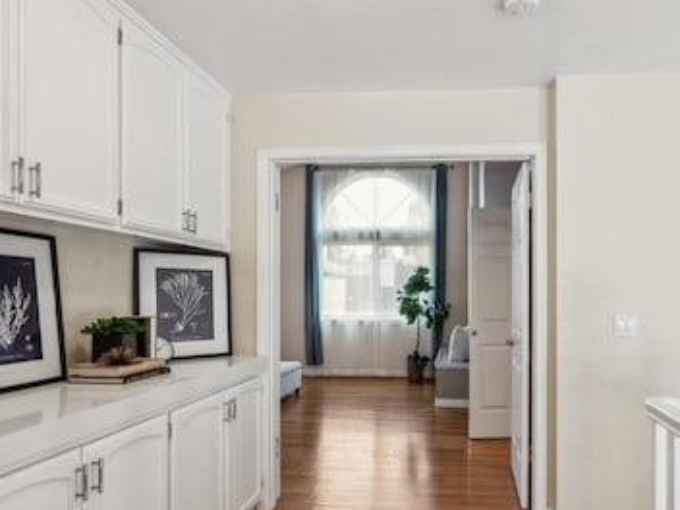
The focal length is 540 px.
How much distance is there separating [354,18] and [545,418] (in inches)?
85.4

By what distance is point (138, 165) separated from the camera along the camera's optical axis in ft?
7.90

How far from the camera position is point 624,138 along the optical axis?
262cm

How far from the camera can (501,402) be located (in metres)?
4.22

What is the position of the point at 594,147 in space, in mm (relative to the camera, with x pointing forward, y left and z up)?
(2659, -1329, 560)

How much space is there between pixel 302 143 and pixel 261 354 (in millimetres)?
1204

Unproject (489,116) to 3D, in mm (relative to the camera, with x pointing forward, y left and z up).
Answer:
(2900, -833, 754)

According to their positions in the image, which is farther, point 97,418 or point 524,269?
point 524,269

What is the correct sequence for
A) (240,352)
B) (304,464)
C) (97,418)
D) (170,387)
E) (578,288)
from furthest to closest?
(304,464), (240,352), (578,288), (170,387), (97,418)

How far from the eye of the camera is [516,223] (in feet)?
10.8

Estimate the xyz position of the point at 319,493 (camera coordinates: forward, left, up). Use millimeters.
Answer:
(3209, 106, -1440)

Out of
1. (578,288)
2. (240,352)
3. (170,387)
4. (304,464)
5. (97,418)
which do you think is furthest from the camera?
(304,464)

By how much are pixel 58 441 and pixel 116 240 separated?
124 cm

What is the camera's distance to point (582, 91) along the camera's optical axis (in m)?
2.68

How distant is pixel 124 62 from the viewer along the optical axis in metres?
2.34

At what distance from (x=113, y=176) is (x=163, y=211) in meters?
0.35

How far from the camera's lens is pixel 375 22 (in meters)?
2.31

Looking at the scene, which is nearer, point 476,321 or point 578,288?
point 578,288

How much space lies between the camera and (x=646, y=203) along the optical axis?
2.57m

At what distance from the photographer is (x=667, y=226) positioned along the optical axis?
2.54 m

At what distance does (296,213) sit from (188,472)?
5580mm

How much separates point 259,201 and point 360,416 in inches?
108
